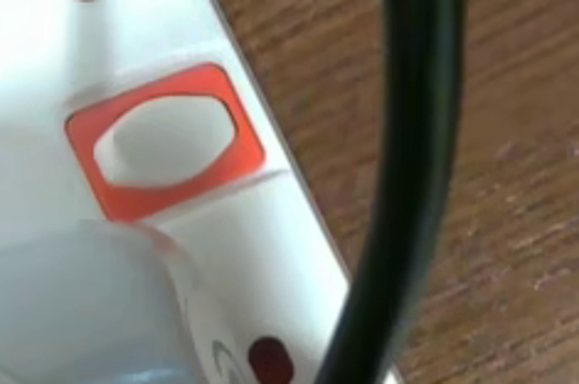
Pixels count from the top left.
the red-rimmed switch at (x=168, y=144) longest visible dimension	0.02 m
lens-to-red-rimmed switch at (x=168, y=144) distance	0.10 m
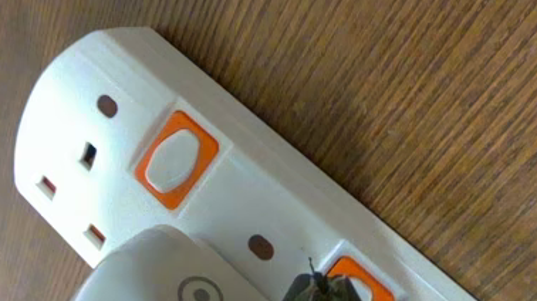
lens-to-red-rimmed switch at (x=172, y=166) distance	0.11 m
